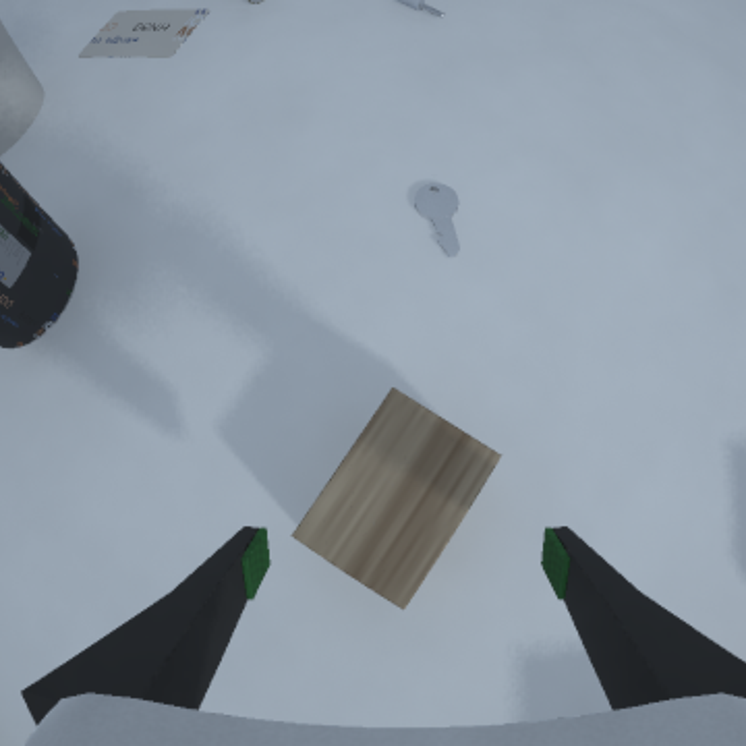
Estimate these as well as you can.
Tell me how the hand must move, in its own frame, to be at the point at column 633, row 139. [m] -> 0.125 meters to the right / 0.164 meters up / 0.125 meters forward.
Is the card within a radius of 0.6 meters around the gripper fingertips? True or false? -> True.
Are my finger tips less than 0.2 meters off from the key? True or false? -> True.
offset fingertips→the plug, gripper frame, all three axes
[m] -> 0.010 meters to the right / 0.260 meters up / 0.163 meters forward.
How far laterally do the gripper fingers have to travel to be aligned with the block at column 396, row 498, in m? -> 0.003 meters to the left.
